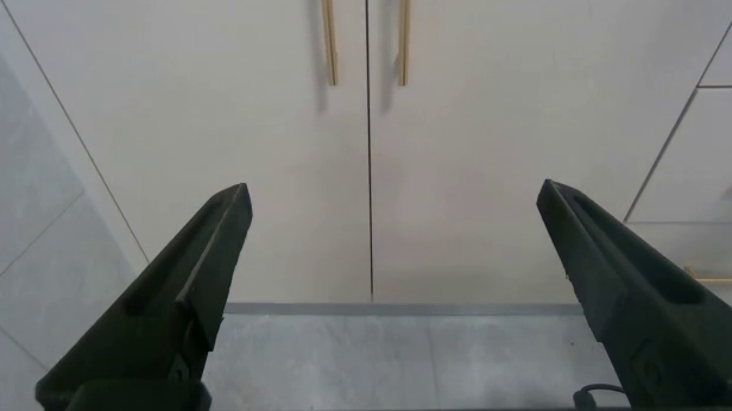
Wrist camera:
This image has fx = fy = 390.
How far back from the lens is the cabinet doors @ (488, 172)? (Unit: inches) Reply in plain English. From the viewpoint of this photo, the cabinet doors @ (488, 172) is 21.5 in away.
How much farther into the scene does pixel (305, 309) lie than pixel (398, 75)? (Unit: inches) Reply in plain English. Seen from the camera, pixel (305, 309) lies further off than pixel (398, 75) by about 14.9 in.
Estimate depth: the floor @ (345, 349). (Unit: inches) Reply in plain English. Looking through the camera, the floor @ (345, 349) is about 31.2 in away.
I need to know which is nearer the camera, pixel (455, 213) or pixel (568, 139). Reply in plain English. Between pixel (568, 139) and pixel (455, 213), the nearer to the camera turns out to be pixel (568, 139).
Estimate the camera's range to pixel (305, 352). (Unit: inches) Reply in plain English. Pixel (305, 352) has a depth from the camera of 31.1 in.
